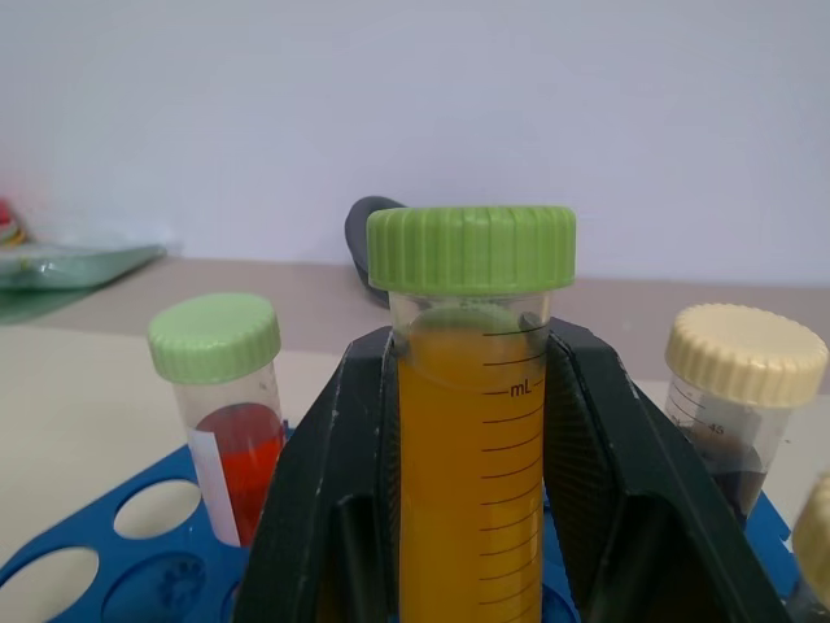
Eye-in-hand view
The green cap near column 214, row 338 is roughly 3.5 centimetres across.
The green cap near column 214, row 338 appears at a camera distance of 13.6 centimetres.
